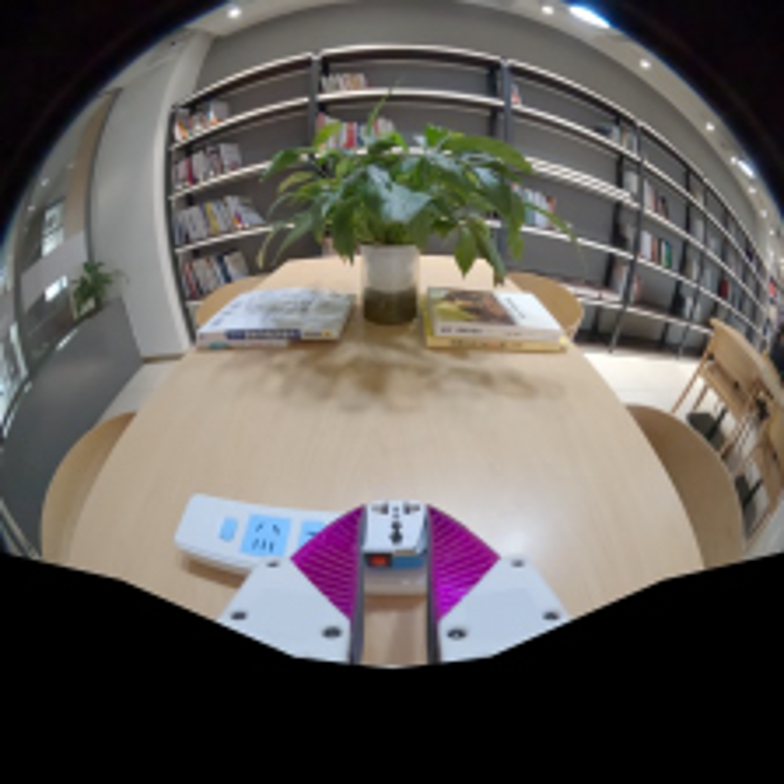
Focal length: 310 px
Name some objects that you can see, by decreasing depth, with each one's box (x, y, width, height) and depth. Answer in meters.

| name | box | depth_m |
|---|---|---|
| wooden chair | [508, 273, 76, 67] | 0.808 |
| wooden chair | [196, 276, 66, 50] | 0.746 |
| book | [196, 287, 158, 63] | 0.471 |
| book | [427, 287, 137, 56] | 0.454 |
| green potted plant | [259, 122, 315, 204] | 0.275 |
| white power strip | [175, 494, 252, 101] | 0.175 |

